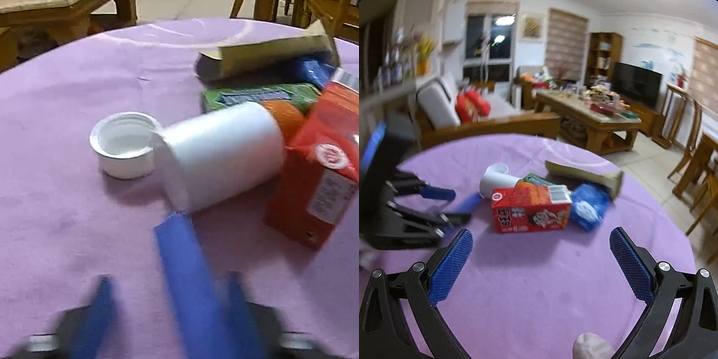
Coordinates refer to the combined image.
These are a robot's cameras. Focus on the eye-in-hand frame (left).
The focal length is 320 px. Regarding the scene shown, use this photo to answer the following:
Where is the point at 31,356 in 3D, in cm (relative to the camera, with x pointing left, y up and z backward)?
(3.8, -4.5, -6.7)

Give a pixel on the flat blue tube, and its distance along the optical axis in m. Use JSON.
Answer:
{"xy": [203, 341], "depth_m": 0.092}

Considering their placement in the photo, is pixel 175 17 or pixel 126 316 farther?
pixel 175 17

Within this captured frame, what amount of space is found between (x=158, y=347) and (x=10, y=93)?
0.678 ft

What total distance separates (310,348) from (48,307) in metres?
0.10

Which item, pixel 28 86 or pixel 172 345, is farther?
pixel 28 86

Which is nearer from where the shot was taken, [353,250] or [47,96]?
[353,250]

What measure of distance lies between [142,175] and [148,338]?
80mm

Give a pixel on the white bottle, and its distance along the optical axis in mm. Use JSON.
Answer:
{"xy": [221, 157], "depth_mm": 125}

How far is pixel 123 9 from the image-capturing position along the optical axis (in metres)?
1.88

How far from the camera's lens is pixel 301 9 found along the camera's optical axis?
1624 mm

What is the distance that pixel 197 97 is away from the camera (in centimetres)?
20.5

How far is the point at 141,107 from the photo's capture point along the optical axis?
19.8cm

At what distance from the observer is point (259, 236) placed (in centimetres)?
13.7

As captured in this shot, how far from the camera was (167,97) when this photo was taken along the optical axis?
0.20 metres

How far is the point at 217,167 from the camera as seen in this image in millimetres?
125

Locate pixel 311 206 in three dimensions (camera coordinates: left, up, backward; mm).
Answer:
(-52, -10, -118)

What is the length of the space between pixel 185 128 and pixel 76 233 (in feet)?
0.22

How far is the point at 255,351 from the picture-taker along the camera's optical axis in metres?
0.07
